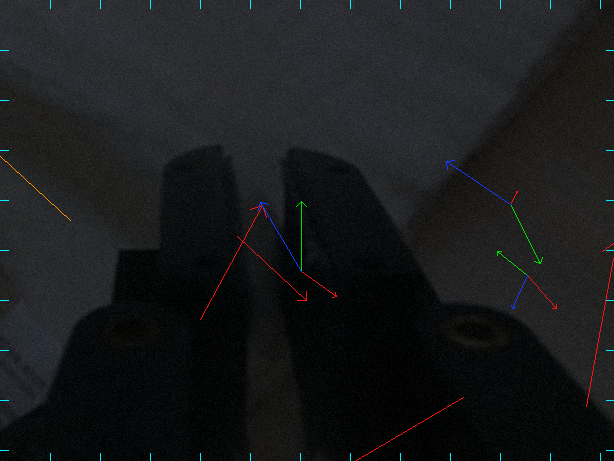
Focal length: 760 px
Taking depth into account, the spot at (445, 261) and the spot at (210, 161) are 5.2 cm apart.
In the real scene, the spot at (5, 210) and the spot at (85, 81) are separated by 3.3 cm, point to point.
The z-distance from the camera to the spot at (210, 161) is 9.8 cm.
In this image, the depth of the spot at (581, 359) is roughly 12.5 cm.
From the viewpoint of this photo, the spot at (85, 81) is 13.2 cm away.
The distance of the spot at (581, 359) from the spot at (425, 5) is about 6.6 cm.
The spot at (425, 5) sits 14.1 cm from the camera.
